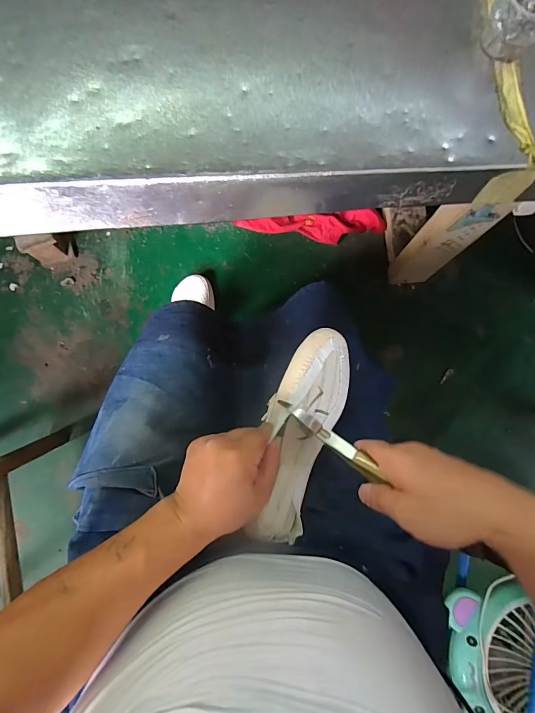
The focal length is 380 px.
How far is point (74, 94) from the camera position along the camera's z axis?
349 mm

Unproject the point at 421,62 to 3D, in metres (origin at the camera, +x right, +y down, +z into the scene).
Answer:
(0.148, -0.282, 0.359)

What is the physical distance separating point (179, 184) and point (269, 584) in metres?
0.358

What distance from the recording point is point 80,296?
3.410ft

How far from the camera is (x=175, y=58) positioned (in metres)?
0.356

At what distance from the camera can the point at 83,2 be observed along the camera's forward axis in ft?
1.194

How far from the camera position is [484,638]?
58.3 centimetres

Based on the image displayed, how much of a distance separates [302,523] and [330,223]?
84.1cm

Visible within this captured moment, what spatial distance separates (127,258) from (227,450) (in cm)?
88.4

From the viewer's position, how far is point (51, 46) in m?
0.357

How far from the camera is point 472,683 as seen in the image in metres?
0.576

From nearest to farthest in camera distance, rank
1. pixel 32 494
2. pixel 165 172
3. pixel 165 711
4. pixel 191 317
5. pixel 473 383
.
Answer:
pixel 165 711 < pixel 165 172 < pixel 191 317 < pixel 32 494 < pixel 473 383

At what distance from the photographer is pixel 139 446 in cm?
42.7

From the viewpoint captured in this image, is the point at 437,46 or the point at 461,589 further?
the point at 461,589

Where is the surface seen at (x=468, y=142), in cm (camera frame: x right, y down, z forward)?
(18.4, -19.7, 34.4)

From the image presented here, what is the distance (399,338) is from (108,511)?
0.850 m

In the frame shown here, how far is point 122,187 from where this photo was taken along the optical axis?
13.42 inches

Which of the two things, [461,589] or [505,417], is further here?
[505,417]

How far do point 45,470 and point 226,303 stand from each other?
610 mm

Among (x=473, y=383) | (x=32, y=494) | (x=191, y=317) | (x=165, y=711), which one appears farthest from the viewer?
(x=473, y=383)

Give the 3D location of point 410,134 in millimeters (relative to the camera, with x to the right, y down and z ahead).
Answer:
(133, -206, 348)

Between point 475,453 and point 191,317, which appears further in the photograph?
point 475,453

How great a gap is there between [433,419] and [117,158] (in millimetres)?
962
